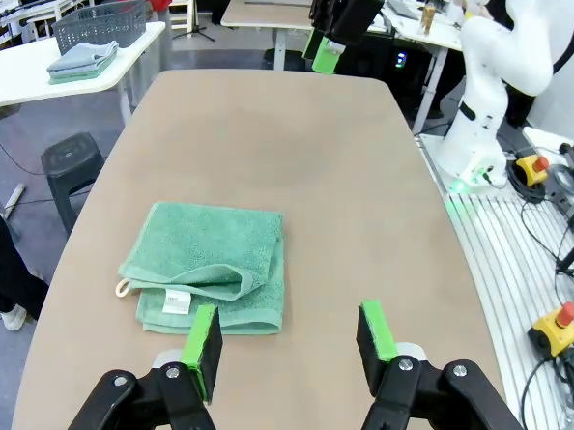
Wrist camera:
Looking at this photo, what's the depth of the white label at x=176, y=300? Around 40.2 cm
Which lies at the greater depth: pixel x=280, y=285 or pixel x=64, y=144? Pixel x=64, y=144
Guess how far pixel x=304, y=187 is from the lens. Around 56.2 cm
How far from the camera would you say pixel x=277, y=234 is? Around 46.3 cm
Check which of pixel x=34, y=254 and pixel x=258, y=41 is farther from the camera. Pixel x=258, y=41
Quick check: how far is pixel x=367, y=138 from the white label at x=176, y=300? Around 47.6 cm
